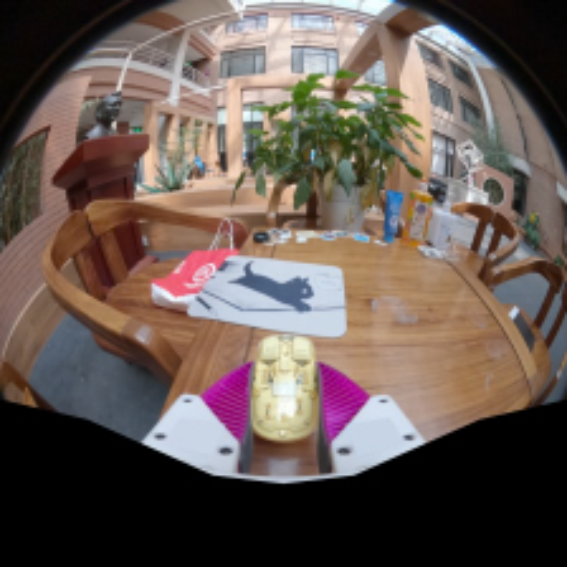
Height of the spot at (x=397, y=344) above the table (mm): 0
